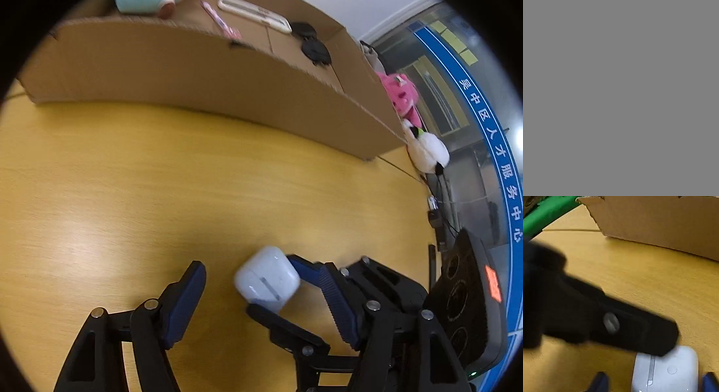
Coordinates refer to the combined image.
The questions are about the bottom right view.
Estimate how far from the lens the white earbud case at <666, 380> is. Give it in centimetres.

Approximately 10.1 cm.

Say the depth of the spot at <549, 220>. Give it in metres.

Approximately 0.955 m.

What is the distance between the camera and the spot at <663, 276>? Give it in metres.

Approximately 0.201 m.

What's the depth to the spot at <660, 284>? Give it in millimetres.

Approximately 193 mm.

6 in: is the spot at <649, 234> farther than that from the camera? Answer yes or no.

Yes.

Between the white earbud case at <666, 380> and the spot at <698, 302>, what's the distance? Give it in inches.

Approximately 3.4 in.

